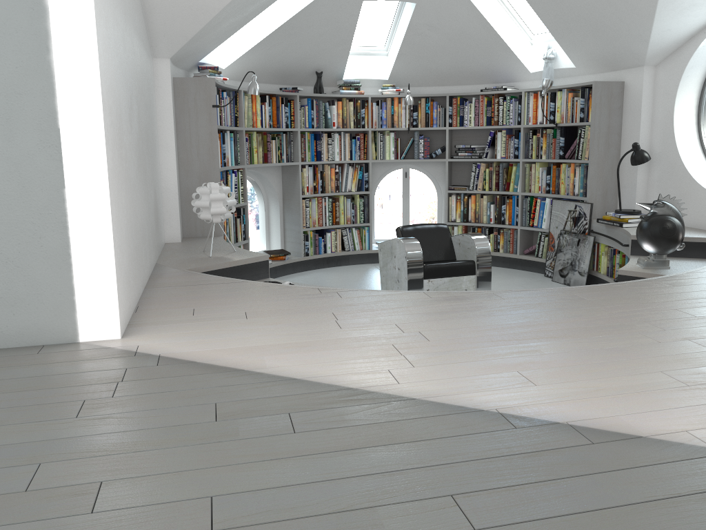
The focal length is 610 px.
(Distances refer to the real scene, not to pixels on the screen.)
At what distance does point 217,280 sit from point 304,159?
147 inches

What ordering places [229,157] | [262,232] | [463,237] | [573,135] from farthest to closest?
1. [262,232]
2. [573,135]
3. [229,157]
4. [463,237]

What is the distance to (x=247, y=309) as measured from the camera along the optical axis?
9.78ft

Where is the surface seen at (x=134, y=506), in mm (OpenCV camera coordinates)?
(-489, 579, 1366)

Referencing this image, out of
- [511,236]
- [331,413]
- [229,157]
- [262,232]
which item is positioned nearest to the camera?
[331,413]

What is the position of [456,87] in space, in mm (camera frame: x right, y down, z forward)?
(1283, -1969, 7557)

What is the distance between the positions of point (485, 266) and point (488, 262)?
0.04 meters

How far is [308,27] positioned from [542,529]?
19.2ft

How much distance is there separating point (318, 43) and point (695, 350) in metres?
5.33

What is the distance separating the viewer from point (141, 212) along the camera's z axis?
11.6ft

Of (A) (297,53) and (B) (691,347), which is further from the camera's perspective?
(A) (297,53)

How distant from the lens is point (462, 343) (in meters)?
2.44

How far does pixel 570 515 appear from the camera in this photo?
51.4 inches

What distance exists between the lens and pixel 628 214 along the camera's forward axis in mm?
5652

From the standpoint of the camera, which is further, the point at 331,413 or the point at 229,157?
the point at 229,157

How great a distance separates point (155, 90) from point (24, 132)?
2.65 m

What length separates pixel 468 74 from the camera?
24.0 ft

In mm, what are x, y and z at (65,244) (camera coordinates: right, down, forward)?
(-1150, -8, 2448)

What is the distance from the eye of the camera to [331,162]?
286 inches

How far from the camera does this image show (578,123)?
6.27m

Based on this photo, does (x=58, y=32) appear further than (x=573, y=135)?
No

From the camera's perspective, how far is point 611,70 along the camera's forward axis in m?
6.22

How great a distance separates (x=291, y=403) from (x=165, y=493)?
1.79 ft
